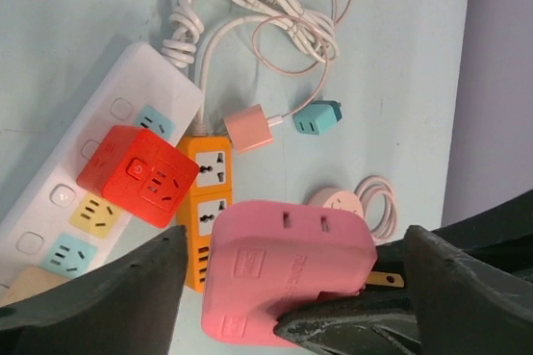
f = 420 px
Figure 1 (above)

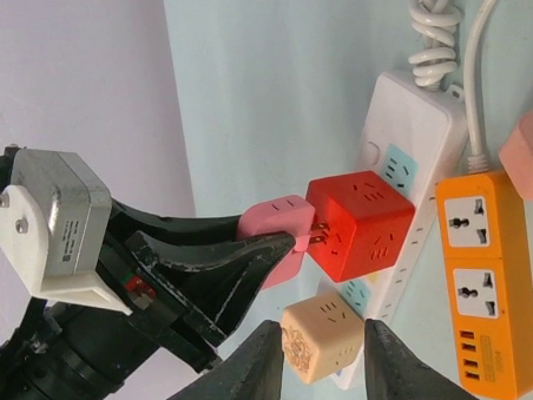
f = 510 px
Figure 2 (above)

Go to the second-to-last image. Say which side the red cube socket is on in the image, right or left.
left

